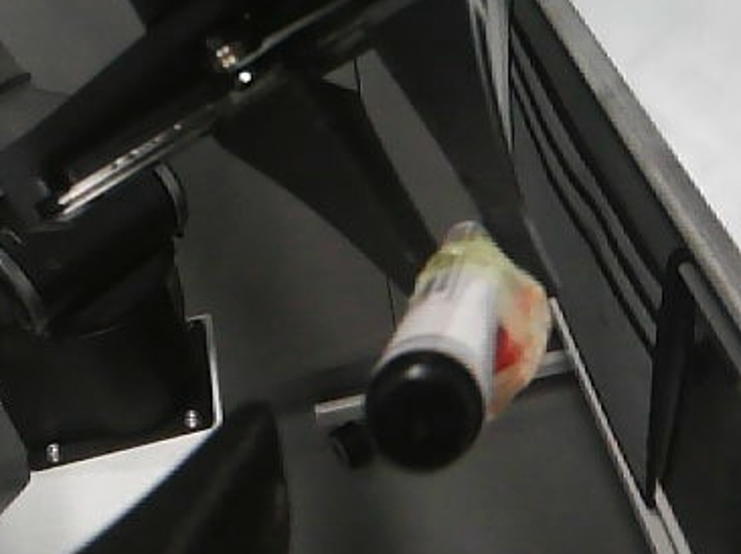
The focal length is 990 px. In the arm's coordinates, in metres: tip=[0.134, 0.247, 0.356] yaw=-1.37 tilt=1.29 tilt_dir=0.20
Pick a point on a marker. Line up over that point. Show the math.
Marker: pixel (440, 371)
Where the gripper would land: (512, 466)
Gap right in the picture ≈ -0.008 m
Gap up in the picture ≈ 0.003 m
Picture right, in the arm's axes = (cos(yaw), sin(yaw)) = (cos(-1.37), sin(-1.37)) = (0.199, -0.980)
Picture up, in the arm's axes = (-sin(yaw), cos(yaw)) = (0.980, 0.199)
Move = gap right × picture right + gap up × picture up = -0.008 × (0.199, -0.980) + 0.003 × (0.980, 0.199) = (0.001, 0.008) m
Goal = tip + move = (0.134, 0.247) + (0.001, 0.008) = (0.135, 0.255) m
Length of the move = √(0.001² + 0.008²) = 0.008 m
Lined up to begin with (within 0.02 m)? 0.008 < 0.02, so yes
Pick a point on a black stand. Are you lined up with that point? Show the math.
Black stand: pixel (77, 360)
Where the gripper would land: (512, 466)
Gap right in the picture ≈ -0.203 m
Gap up in the picture ≈ 0.262 m
Picture right, in the arm's axes = (cos(yaw), sin(yaw)) = (cos(-1.37), sin(-1.37)) = (0.199, -0.980)
Picture up, in the arm's axes = (-sin(yaw), cos(yaw)) = (0.980, 0.199)
Move = gap right × picture right + gap up × picture up = -0.203 × (0.199, -0.980) + 0.262 × (0.980, 0.199) = (0.216, 0.251) m
Goal = tip + move = (0.134, 0.247) + (0.216, 0.251) = (0.350, 0.498) m
Length of the move = √(0.216² + 0.251²) = 0.331 m
Lined up (within 0.02 m)? 0.331 ≥ 0.02, so no
